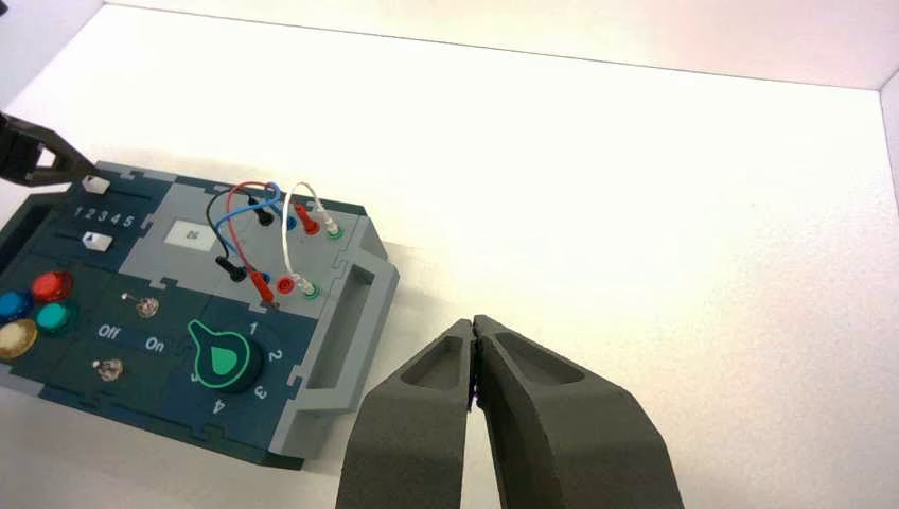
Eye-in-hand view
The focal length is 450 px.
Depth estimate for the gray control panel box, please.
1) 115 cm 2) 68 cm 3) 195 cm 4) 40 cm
4
